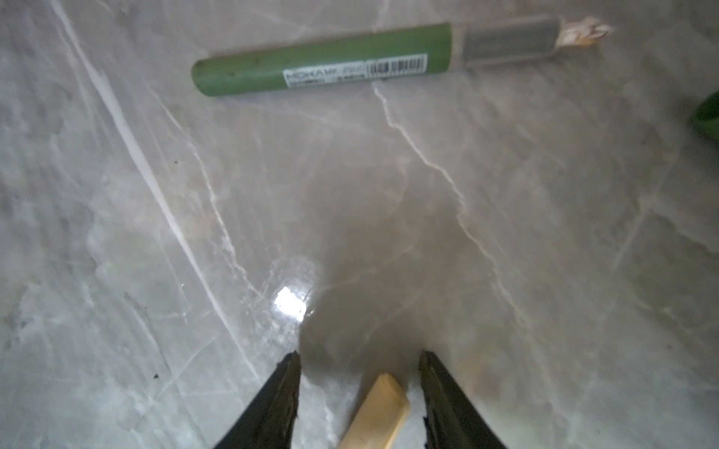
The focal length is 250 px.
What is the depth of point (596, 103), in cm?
7.9
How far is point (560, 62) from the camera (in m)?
0.08
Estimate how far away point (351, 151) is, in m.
0.09
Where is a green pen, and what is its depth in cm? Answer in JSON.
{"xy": [433, 49], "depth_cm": 7.3}
